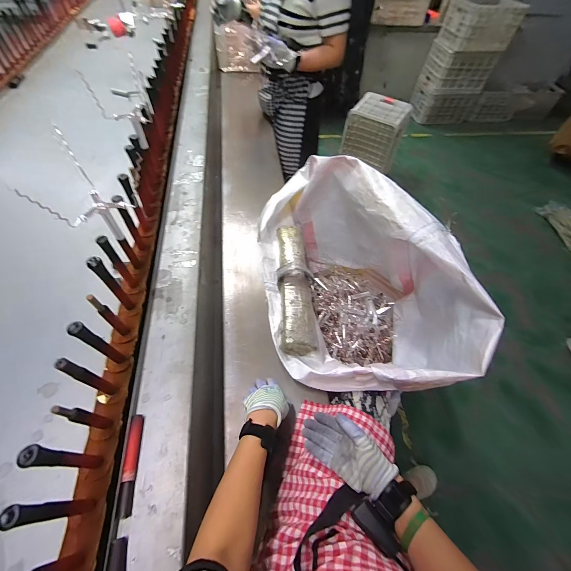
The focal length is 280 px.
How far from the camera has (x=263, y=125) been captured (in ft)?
4.676

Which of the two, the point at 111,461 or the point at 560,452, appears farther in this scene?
the point at 560,452

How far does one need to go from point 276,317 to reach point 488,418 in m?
1.254

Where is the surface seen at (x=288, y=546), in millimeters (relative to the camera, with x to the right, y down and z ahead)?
(4, 395, 418)

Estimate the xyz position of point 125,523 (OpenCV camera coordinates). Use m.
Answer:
(-0.223, 0.332, 0.385)

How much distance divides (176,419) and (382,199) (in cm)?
70.4

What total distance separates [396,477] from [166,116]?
118.0 cm

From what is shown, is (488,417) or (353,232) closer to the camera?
(353,232)

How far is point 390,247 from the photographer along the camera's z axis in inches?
32.68

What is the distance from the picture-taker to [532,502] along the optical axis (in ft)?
3.849

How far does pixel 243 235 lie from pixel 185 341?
498 mm

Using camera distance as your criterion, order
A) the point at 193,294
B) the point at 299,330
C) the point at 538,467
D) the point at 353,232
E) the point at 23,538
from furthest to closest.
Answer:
the point at 538,467, the point at 353,232, the point at 299,330, the point at 193,294, the point at 23,538

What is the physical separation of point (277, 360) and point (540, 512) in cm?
140.4

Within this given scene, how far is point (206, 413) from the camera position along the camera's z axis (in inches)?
23.81

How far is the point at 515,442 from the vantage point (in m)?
1.286

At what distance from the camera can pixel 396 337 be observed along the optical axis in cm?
102.9

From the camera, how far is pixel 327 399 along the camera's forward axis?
65.9cm

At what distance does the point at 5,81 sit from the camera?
41.72 inches

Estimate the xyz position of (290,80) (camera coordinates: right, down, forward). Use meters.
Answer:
(0.021, -0.913, 1.230)

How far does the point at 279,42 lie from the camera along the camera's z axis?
1.024 meters

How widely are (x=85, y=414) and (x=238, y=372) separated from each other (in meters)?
0.347

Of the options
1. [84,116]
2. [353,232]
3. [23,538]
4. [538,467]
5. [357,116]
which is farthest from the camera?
[357,116]

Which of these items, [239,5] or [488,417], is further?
[488,417]
